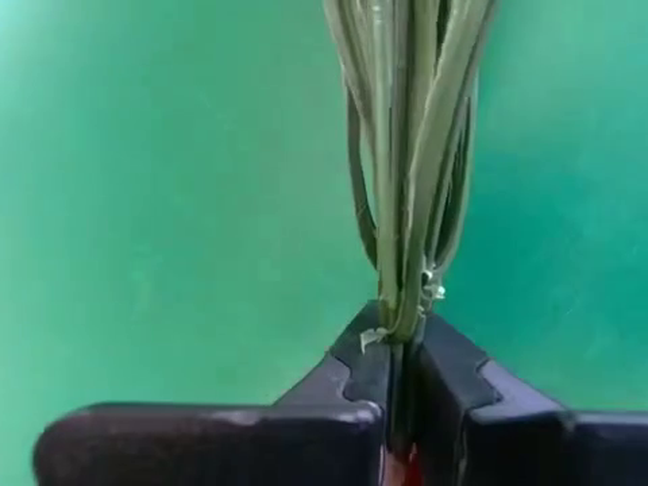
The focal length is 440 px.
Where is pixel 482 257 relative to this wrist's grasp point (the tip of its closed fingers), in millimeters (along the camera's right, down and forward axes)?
(28, -16, 11)

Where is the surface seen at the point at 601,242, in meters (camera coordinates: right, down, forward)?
(0.073, 0.000, 0.109)

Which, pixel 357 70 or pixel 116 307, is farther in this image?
pixel 116 307

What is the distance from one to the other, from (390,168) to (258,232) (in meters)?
0.064

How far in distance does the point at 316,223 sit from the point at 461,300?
0.048 meters

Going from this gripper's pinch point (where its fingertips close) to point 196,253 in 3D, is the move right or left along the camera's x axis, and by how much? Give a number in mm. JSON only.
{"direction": "left", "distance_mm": 59}

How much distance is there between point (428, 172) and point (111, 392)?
14.9 centimetres

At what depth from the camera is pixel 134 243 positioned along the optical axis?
0.516 ft

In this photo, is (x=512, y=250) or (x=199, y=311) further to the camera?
(x=199, y=311)

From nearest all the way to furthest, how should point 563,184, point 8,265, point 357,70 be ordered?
1. point 357,70
2. point 563,184
3. point 8,265

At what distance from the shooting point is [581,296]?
0.113m

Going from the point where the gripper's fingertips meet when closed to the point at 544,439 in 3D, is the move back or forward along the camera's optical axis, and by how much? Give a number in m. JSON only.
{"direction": "back", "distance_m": 0.073}

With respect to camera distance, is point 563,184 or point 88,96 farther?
point 88,96

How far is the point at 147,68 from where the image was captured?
0.485ft

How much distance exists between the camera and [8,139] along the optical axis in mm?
168

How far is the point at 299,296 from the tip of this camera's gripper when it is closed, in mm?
39

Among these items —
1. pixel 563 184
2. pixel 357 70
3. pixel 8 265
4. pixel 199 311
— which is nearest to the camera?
pixel 357 70

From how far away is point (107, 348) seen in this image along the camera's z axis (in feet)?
0.547

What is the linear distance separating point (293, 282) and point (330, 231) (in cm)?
2.1

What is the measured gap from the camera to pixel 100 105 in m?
0.155

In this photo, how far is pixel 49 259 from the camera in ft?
0.559

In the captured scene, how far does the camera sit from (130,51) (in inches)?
5.87

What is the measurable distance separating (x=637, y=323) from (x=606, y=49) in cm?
7.1

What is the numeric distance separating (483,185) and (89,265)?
140 millimetres

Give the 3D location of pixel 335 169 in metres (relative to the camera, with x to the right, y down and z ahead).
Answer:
(0.004, -0.022, 0.130)

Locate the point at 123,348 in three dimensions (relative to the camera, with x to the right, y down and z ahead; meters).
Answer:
(-0.073, 0.039, 0.164)

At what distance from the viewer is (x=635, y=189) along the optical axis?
106 mm
